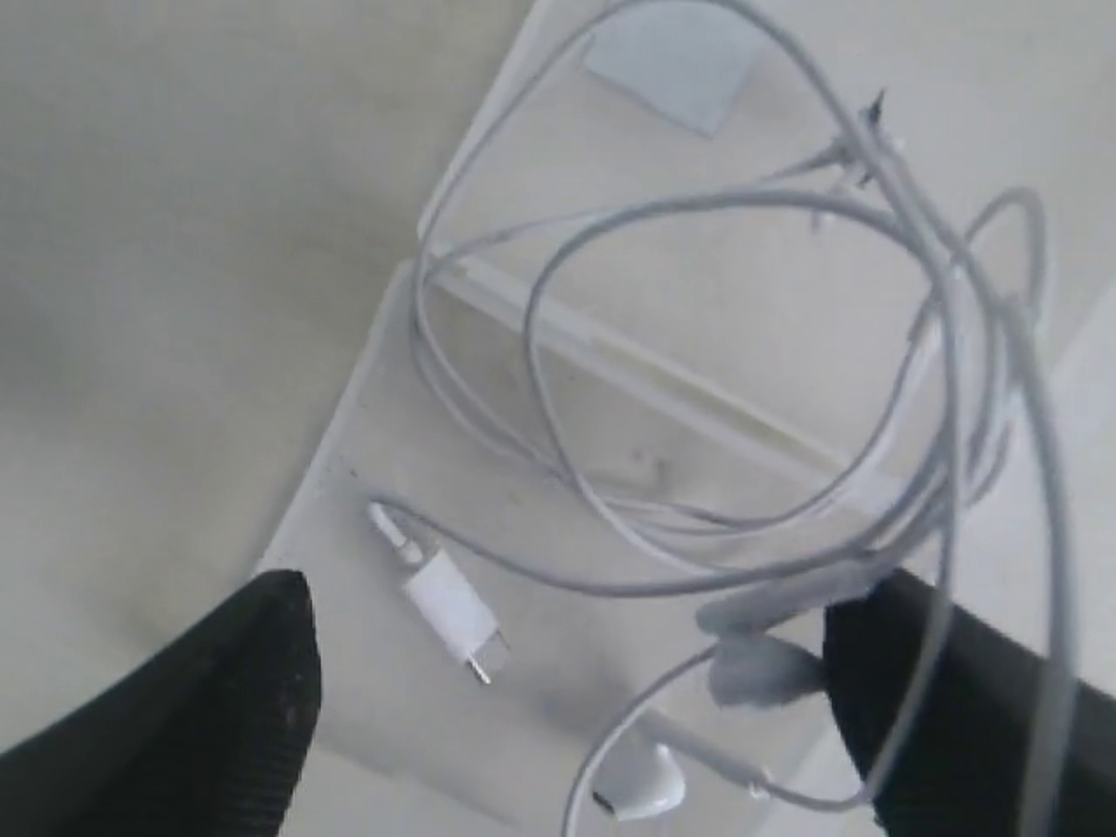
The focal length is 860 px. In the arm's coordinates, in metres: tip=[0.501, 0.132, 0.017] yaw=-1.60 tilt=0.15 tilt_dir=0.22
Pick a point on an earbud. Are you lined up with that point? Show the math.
Earbud: pixel (639, 785)
Going straight down, the gripper lands at: (568, 531)
Offset right in the picture: about 0.015 m
Offset up in the picture: about -0.050 m
Picture right, in the arm's axes = (cos(yaw), sin(yaw)) = (cos(-1.60), sin(-1.60)) = (-0.029, -1.000)
Picture up, in the arm's axes = (-sin(yaw), cos(yaw)) = (1.000, -0.029)
Move = offset right * picture right + offset up * picture up = 0.015 * (-0.029, -1.000) + (-0.050) * (1.000, -0.029) = (-0.050, -0.014) m
Goal = tip + move = (0.501, 0.132) + (-0.050, -0.014) = (0.451, 0.118) m
Distance to move = sqrt((-0.050)^2 + (-0.014)^2) = 0.052 m
Lined up (within 0.02 m)? 0.052 >= 0.02, so no
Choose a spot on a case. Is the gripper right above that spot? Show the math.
Case: pixel (349, 696)
Going straight down, the gripper lands at: (568, 531)
Offset right in the picture: about -0.040 m
Offset up in the picture: about -0.034 m
Picture right, in the arm's axes = (cos(yaw), sin(yaw)) = (cos(-1.60), sin(-1.60)) = (-0.029, -1.000)
Picture up, in the arm's axes = (-sin(yaw), cos(yaw)) = (1.000, -0.029)
Move = offset right * picture right + offset up * picture up = -0.040 * (-0.029, -1.000) + (-0.034) * (1.000, -0.029) = (-0.033, 0.041) m
Goal = tip + move = (0.501, 0.132) + (-0.033, 0.041) = (0.468, 0.173) m
Distance to move = sqrt((-0.033)^2 + 0.041^2) = 0.053 m
Lined up (within 0.02 m)? 0.053 >= 0.02, so no
